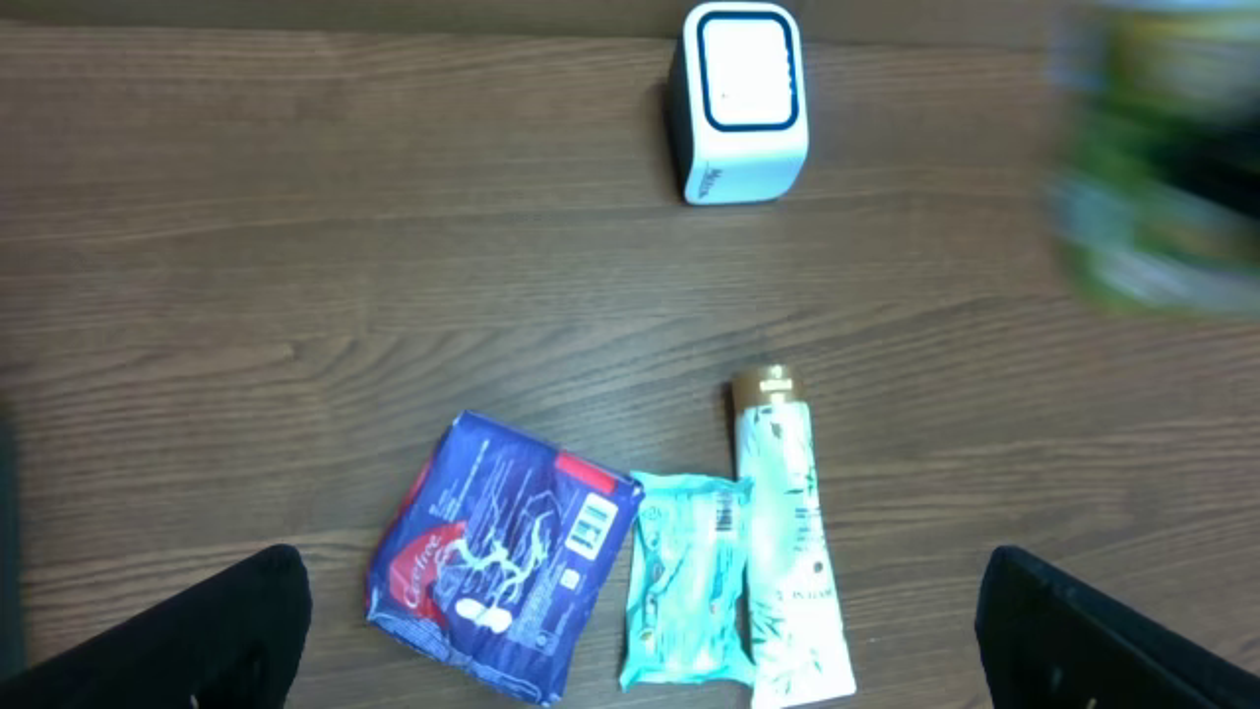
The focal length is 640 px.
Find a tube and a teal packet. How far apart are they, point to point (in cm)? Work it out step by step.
Tube: at (794, 599), depth ≈ 38.9 cm
Teal packet: at (684, 650), depth ≈ 37.7 cm
Offset across the image ≈ 7.3 cm
Depth offset = 38.9 − 37.7 = 1.2 cm
Total distance = √(offset across the image² + depth offset²) = √(7.3² + 1.2²) = 7.4 cm
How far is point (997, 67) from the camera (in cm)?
60.7
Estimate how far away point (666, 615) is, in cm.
38.4
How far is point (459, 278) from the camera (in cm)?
45.1
